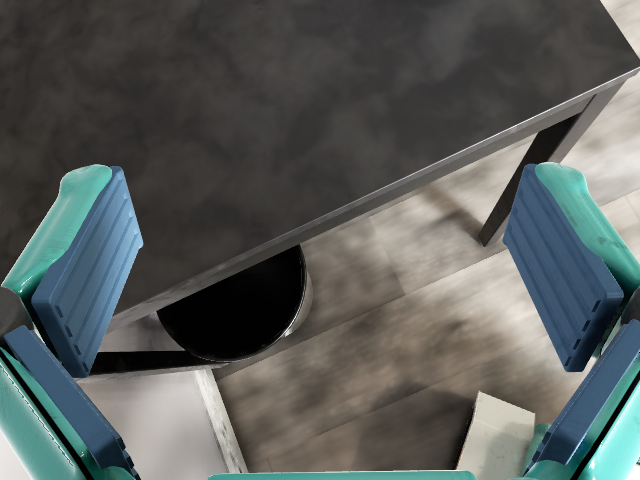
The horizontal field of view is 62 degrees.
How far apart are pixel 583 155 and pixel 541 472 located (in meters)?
1.207

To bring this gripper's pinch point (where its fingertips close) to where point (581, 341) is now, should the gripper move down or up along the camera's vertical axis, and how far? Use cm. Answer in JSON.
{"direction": "down", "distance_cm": 3.0}

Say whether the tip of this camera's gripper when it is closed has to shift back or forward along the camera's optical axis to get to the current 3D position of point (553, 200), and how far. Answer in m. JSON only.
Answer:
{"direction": "back", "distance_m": 0.019}

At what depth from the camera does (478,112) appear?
434mm

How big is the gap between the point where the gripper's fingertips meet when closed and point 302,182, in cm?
31.5

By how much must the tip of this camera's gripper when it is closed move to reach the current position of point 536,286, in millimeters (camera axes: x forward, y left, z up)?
(-13, -49, -20)

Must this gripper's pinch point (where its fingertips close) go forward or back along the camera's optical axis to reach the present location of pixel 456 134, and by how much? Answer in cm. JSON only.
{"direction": "forward", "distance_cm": 29.7}

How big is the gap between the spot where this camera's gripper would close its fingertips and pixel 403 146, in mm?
318

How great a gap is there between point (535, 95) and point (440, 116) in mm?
77

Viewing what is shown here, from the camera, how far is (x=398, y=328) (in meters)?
1.134

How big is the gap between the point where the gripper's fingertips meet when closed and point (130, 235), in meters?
0.049

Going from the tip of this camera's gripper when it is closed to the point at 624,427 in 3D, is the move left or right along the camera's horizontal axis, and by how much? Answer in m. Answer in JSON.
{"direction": "right", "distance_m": 0.046}

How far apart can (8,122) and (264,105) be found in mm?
254

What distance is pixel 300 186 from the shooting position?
0.448 m

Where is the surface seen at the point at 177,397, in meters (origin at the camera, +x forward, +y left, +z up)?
(1.004, 0.270, -0.298)

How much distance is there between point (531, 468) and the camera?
8.1 cm

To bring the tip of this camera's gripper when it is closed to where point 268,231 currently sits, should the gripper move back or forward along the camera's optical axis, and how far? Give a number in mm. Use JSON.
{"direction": "forward", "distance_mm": 308}

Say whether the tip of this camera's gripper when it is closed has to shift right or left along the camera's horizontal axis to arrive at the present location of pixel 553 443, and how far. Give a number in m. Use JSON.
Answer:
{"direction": "right", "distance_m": 0.033}

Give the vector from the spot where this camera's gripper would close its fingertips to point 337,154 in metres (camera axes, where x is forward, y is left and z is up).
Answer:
(0.311, -0.014, 0.063)

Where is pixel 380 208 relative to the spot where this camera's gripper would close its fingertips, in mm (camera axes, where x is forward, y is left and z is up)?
(1056, -135, 61)
